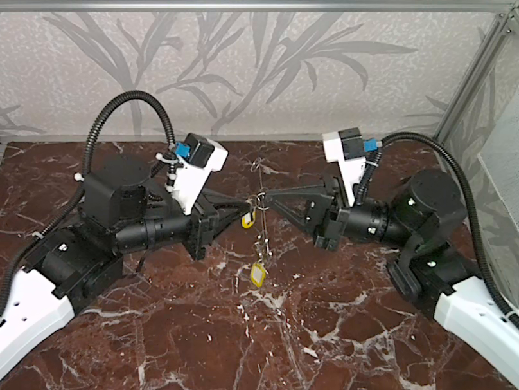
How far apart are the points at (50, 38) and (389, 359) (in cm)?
96.1
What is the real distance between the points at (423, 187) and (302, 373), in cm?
47.1
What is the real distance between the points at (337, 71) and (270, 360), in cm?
67.8
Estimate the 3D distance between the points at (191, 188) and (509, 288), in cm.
84.7
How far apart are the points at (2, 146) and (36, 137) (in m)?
0.09
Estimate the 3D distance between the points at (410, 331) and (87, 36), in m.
0.91
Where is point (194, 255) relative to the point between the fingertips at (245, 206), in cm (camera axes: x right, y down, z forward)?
-7.0, 5.6, -6.4
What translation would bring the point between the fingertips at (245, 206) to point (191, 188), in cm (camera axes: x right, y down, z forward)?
-7.4, -2.6, -7.8
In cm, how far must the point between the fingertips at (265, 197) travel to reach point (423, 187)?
19.3
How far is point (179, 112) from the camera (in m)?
1.23
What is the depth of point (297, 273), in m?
0.99
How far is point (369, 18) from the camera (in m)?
1.03
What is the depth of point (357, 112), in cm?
123.2
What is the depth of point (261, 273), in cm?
65.6
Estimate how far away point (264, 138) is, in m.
1.26
